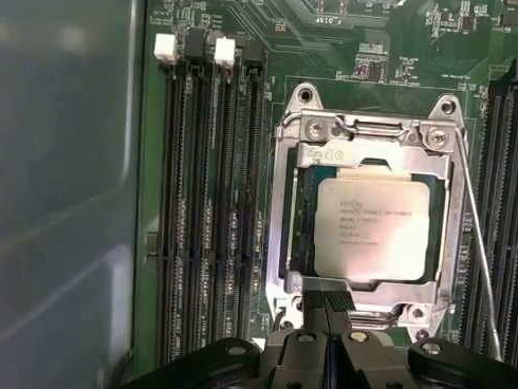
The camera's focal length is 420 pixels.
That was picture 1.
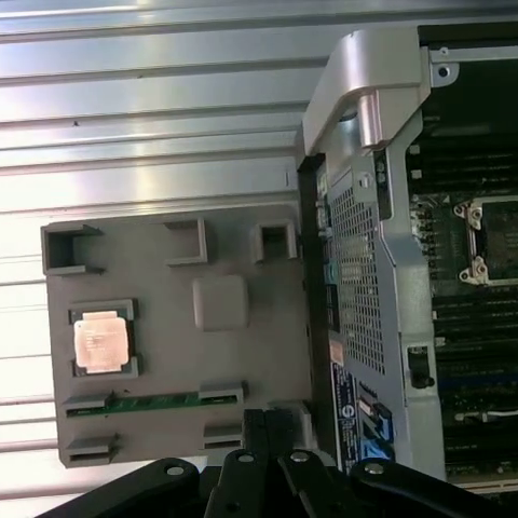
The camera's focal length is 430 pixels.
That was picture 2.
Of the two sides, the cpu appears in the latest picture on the left.
